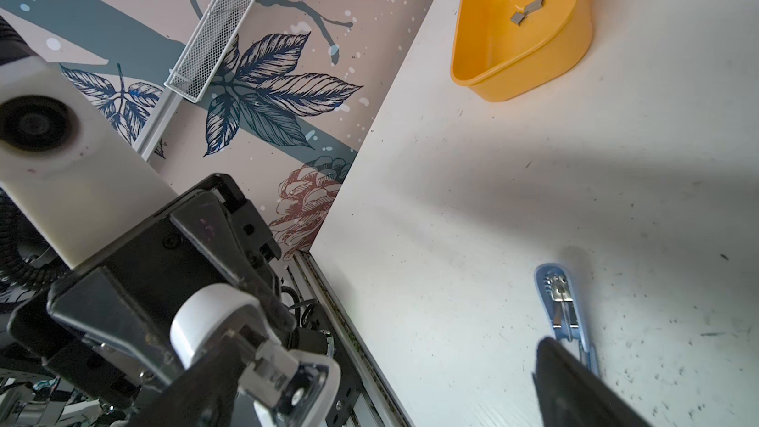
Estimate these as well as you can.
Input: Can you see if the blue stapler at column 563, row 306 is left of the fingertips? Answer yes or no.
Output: no
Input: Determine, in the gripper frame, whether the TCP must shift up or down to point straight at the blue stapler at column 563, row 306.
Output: down
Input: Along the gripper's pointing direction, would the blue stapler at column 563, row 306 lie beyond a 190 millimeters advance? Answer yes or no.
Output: no
